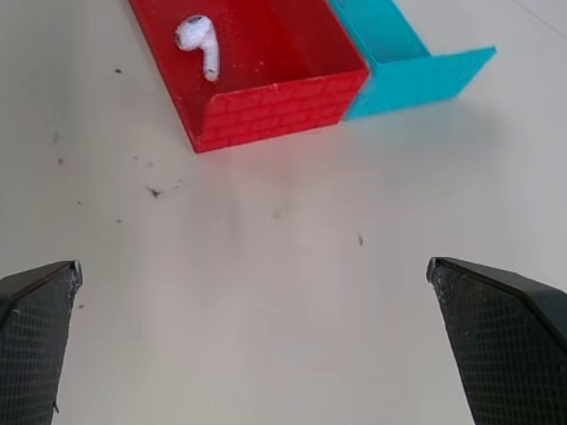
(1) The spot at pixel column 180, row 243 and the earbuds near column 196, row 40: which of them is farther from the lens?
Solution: the earbuds near column 196, row 40
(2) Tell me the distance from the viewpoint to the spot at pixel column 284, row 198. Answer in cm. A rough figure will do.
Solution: 25 centimetres
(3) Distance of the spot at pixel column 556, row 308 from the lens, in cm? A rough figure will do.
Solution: 7 centimetres
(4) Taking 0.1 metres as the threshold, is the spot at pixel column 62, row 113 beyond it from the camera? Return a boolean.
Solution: true
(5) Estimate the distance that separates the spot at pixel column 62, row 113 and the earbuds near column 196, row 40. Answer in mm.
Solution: 77 millimetres
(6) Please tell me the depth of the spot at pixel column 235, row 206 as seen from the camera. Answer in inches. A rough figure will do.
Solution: 10 inches
